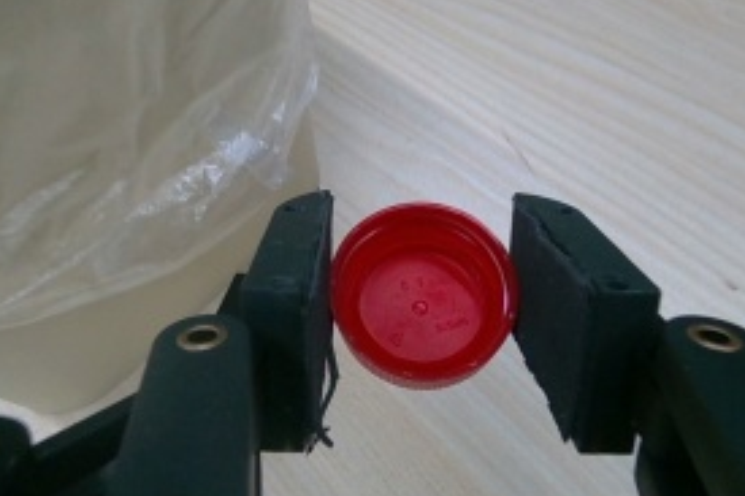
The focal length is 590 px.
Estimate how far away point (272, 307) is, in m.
0.073
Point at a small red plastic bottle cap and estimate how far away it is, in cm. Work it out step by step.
Pixel: (423, 288)
Edge pixels: (425, 204), (425, 386)
Size in pixels = 386 − 204 = 182 px
True size ≈ 2.8 cm
Depth = focal length × true size / size in pixels = 590 × 2.8 / 182 = 9.1 cm
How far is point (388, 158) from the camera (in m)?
0.246
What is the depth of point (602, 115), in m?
0.251
